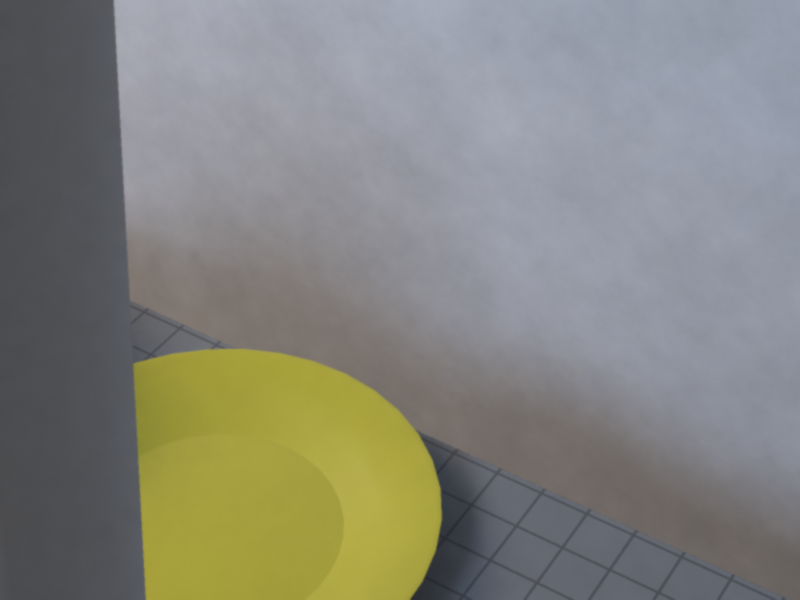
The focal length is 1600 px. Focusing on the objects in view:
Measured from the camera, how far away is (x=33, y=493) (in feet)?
0.85

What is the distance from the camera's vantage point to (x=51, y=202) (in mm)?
233

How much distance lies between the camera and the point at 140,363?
90.8 cm

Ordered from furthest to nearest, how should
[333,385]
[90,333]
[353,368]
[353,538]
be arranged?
[353,368]
[333,385]
[353,538]
[90,333]

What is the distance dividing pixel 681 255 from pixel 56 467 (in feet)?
2.58

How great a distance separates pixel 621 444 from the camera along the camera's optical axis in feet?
3.74

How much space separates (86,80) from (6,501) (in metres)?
0.07

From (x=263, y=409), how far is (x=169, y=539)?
100 millimetres

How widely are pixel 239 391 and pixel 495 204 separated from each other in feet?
0.84

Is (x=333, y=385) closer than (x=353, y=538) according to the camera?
No

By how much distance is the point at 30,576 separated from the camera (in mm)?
270

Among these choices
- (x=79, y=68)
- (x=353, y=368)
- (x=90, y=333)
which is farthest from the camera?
(x=353, y=368)

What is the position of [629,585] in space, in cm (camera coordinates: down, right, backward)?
(14.5, 11.7, -81.5)

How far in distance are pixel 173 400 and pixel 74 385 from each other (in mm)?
649

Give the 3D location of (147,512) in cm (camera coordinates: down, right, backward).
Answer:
(11.2, -13.3, -84.7)

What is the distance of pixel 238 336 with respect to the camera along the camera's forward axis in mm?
1322

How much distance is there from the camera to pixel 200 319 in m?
1.34

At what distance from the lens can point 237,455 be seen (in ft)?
2.88

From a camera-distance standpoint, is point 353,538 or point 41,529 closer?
point 41,529

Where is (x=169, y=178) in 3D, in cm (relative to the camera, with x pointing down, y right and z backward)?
(-9.5, -18.0, -125.2)

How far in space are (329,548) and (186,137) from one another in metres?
0.48

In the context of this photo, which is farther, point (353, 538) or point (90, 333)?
point (353, 538)

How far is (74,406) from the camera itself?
0.847ft
